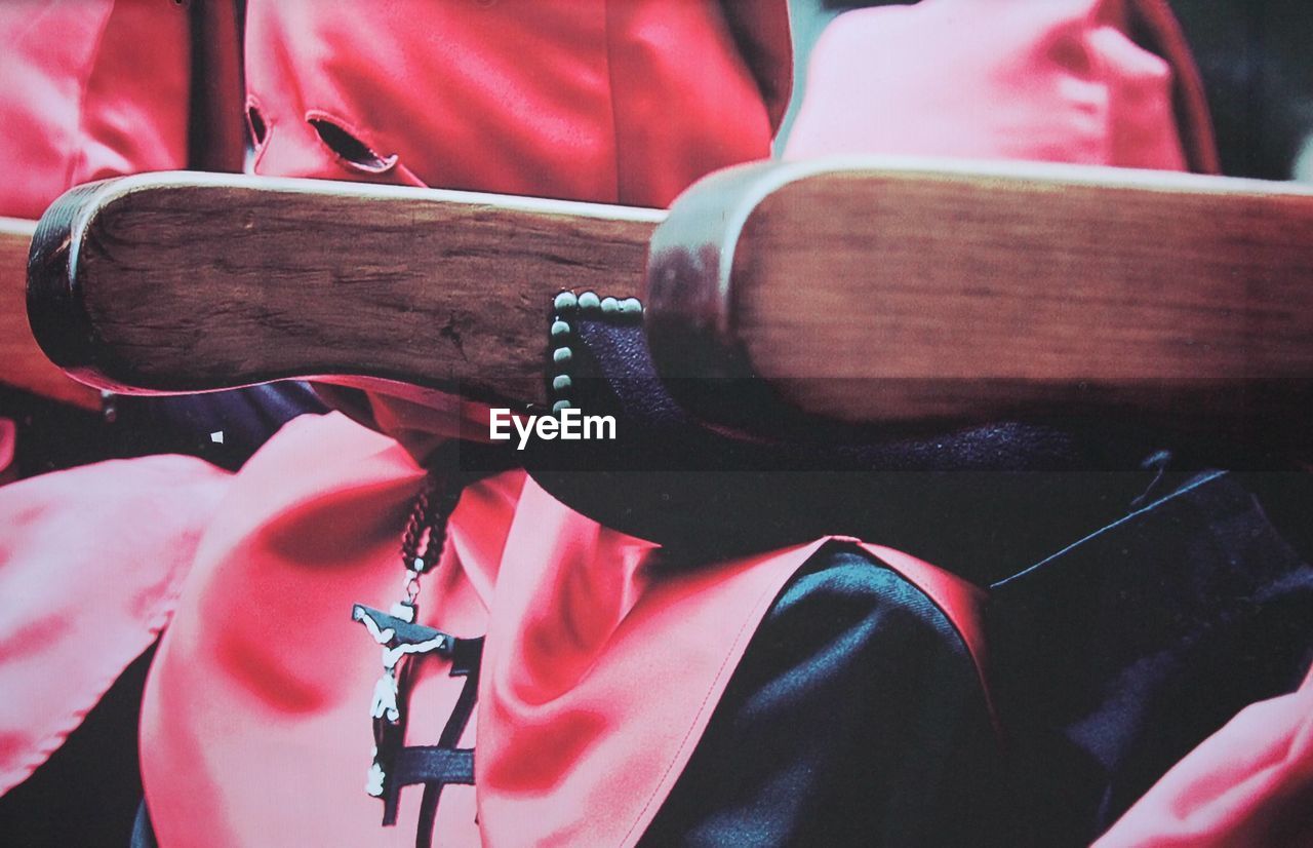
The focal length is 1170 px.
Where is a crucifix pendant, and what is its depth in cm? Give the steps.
Pixel: (394, 679)
Opposite edges: (379, 797), (404, 603)
Span in the image = √((404 - 379)² + (797 - 603)²) = 196 px
Physical span ≈ 8.3 cm
Depth = focal length × physical span / span in the image = 1170 × 8.3 / 196 = 49.5 cm
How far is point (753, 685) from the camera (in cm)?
46.3
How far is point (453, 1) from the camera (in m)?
0.513
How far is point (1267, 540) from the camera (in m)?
0.491
